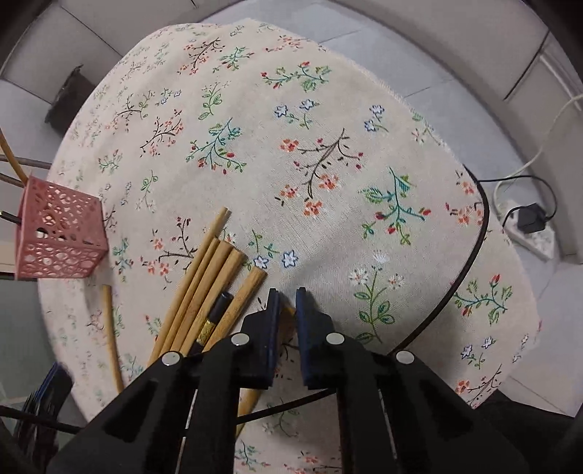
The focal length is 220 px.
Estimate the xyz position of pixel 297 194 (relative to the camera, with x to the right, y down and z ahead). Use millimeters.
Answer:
(6, -28, 131)

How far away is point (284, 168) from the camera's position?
134 millimetres

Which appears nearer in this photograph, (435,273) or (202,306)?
(435,273)

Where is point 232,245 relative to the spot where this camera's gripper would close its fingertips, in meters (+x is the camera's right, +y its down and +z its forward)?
(-0.035, -0.034, 0.007)

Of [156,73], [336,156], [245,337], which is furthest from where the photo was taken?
[156,73]

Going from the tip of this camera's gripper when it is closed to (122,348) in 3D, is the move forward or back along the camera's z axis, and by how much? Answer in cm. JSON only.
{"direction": "forward", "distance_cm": 2.6}

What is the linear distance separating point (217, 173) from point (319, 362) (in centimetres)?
13.2

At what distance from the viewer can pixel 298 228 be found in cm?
12.9

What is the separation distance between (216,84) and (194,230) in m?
0.134

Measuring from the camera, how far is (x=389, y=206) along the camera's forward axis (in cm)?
11.7

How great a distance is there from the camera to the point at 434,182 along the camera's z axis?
0.360 ft

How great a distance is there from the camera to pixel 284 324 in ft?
0.411

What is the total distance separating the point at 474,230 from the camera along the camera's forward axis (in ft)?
0.331

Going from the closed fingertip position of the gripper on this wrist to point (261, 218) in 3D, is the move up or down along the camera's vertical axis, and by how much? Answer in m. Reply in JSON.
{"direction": "up", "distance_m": 0.050}

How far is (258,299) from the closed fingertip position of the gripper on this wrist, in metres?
0.019

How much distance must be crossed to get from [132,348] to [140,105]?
0.253 meters

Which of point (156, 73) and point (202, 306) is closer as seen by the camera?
point (202, 306)

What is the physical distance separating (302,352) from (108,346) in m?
0.217

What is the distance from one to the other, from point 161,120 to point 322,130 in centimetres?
15.6

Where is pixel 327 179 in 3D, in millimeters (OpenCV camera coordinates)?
(23, -36, 128)

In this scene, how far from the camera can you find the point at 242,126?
145 mm

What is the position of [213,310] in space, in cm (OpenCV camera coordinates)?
(-4.6, 4.3, 13.0)

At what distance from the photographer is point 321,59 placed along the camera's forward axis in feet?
0.435

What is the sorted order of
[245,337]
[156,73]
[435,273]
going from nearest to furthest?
[245,337] < [435,273] < [156,73]

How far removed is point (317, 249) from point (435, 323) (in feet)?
0.277

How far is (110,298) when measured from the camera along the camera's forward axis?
0.535 ft

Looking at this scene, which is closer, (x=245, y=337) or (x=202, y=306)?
(x=245, y=337)
